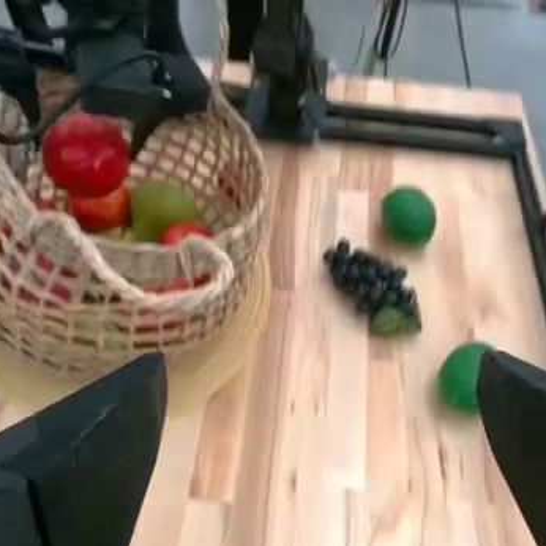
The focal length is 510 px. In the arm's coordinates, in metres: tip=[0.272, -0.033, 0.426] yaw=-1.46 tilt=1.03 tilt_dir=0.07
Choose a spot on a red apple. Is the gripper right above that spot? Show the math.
Red apple: pixel (86, 153)
Spot straight below the gripper: below the picture
Offset right in the picture ≈ -0.172 m
Offset up in the picture ≈ 0.337 m
Picture right, in the arm's axes = (cos(yaw), sin(yaw)) = (cos(-1.46), sin(-1.46)) = (0.111, -0.994)
Picture up, in the arm's axes = (-sin(yaw), cos(yaw)) = (0.994, 0.111)
Move = offset right × picture right + offset up × picture up = -0.172 × (0.111, -0.994) + 0.337 × (0.994, 0.111) = (0.316, 0.208) m
Target = tip + move = (0.272, -0.033) + (0.316, 0.208) = (0.588, 0.175) m
Length of the move = √(0.316² + 0.208²) = 0.378 m
Lined up (within 0.02 m)? 0.378 ≥ 0.02, so no
